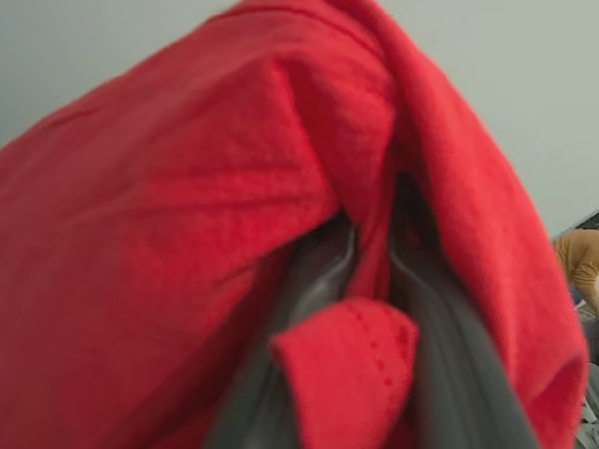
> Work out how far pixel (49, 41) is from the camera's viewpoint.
44.9 cm
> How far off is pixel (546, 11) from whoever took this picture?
59.5 cm
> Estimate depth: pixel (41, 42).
44.6 cm
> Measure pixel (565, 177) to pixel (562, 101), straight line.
27.4 cm
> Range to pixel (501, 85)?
69.7 cm
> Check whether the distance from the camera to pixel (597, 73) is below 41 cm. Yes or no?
no
